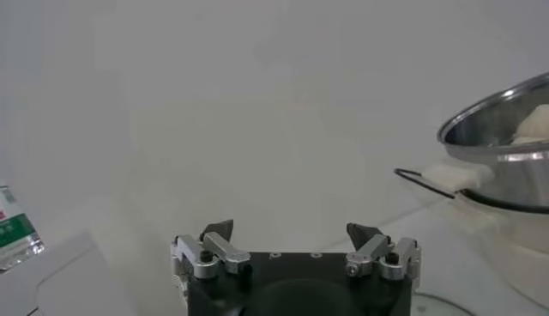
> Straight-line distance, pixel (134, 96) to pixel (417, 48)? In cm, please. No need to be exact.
roughly 63 cm
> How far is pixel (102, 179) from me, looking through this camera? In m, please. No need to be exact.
roughly 0.68 m
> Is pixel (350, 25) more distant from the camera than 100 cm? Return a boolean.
false
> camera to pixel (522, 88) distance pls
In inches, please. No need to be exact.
roughly 17 in
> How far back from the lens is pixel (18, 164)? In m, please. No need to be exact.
roughly 0.68 m
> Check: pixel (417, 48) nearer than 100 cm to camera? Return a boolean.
true
